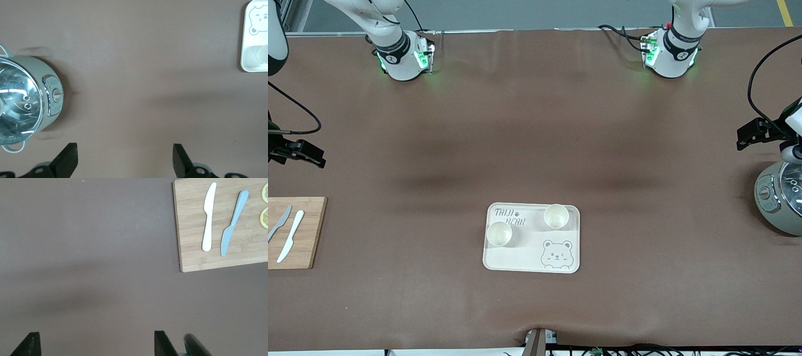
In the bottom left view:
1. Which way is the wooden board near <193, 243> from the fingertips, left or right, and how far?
Right 232 mm.
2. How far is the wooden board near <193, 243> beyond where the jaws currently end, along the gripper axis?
348 mm.
